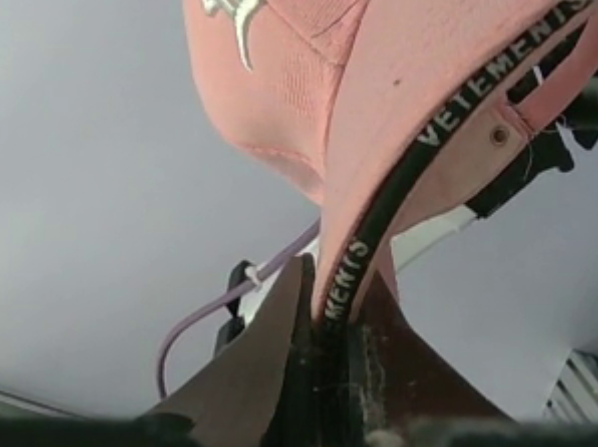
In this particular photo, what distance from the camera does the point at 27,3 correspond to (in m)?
0.86

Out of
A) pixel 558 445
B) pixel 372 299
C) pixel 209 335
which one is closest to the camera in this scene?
pixel 558 445

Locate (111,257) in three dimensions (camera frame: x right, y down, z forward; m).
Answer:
(-0.221, 0.039, 0.952)

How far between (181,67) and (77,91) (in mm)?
121

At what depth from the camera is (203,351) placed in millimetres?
997

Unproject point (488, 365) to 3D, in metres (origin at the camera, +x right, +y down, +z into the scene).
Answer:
(0.240, 0.179, 1.000)

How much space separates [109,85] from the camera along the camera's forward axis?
0.89m

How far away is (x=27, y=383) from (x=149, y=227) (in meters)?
0.25

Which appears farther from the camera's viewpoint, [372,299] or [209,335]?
[209,335]

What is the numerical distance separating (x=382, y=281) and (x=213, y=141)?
80.4cm

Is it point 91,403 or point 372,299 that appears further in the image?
point 91,403

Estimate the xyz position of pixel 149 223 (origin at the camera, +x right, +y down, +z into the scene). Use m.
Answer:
(-0.175, -0.002, 0.939)

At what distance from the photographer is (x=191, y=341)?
99.2 centimetres

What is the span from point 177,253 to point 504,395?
45.1cm

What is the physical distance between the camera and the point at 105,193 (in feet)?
3.04

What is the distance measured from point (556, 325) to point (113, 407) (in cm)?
56.2

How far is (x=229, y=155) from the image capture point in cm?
91.4

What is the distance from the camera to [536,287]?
3.171ft

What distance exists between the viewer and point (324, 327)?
104 mm

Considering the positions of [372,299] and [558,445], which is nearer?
[558,445]

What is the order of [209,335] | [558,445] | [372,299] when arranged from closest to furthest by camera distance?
[558,445] < [372,299] < [209,335]

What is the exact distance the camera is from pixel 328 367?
0.10m

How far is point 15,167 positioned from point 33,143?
3.6 cm
